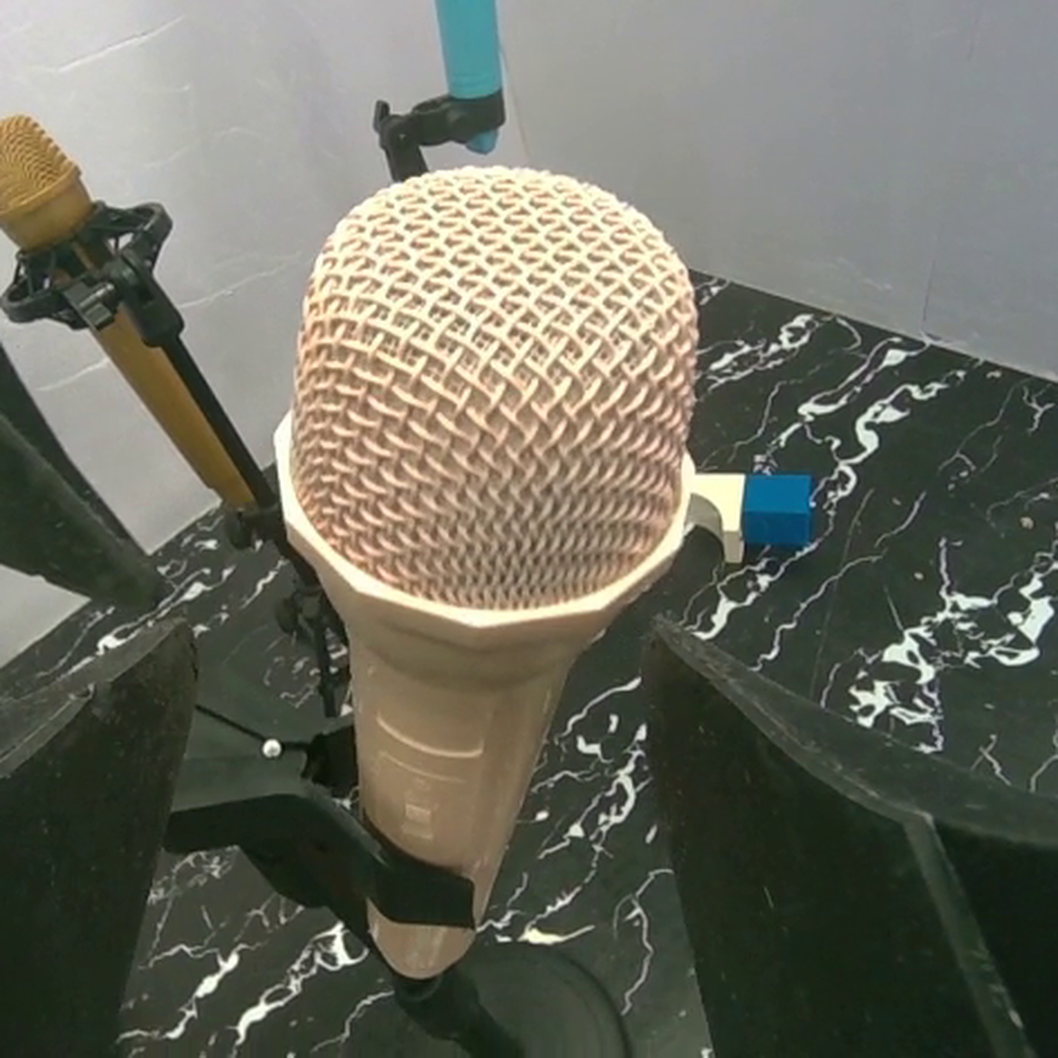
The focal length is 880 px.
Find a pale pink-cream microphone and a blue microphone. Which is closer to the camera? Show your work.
Pale pink-cream microphone: pixel (483, 465), depth ≈ 8.3 cm
Blue microphone: pixel (462, 54), depth ≈ 48.2 cm
Comparison: 8.3 < 48.2
Closer: pale pink-cream microphone
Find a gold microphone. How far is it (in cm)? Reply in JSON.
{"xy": [25, 182], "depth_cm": 39.7}
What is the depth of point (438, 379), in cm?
8.2
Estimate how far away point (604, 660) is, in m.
0.538
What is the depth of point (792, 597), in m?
0.527
